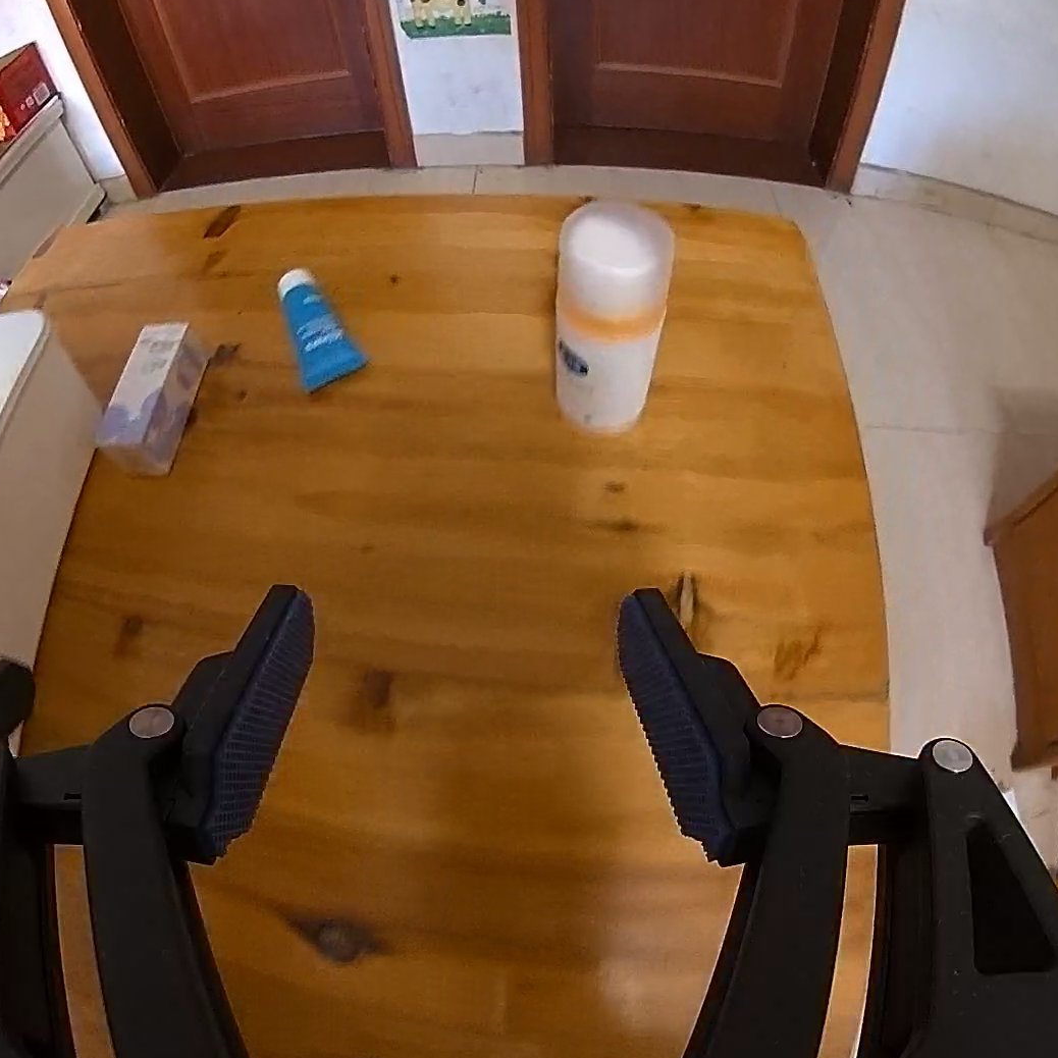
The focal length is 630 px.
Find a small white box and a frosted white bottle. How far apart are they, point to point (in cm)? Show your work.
Small white box: pixel (153, 400), depth ≈ 30.9 cm
Frosted white bottle: pixel (612, 248), depth ≈ 22.4 cm
Gap across the image ≈ 23.0 cm
Depth gap = 30.9 - 22.4 = 8.5 cm
Total distance = √(gap across the image² + depth gap²) = √(23.0² + 8.5²) = 24.5 cm
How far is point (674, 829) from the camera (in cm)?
20.9
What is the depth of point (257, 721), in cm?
8.2
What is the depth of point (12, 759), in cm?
6.1
